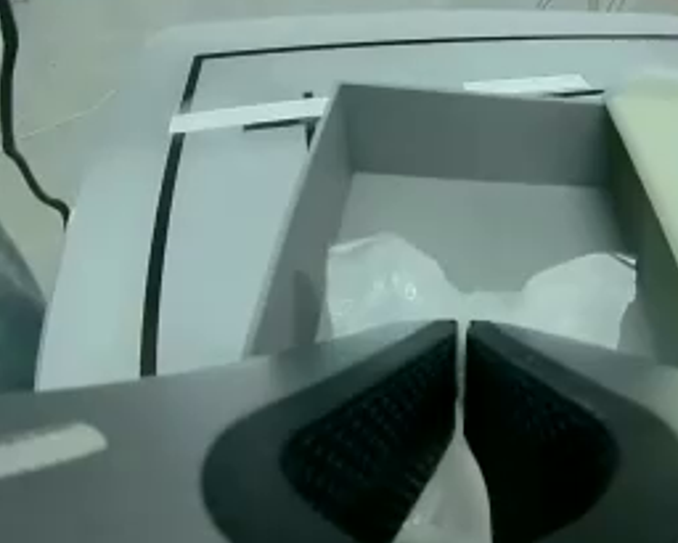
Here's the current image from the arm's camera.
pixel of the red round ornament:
Not in view.
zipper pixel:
Can't see any zipper.
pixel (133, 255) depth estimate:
19.5 centimetres.
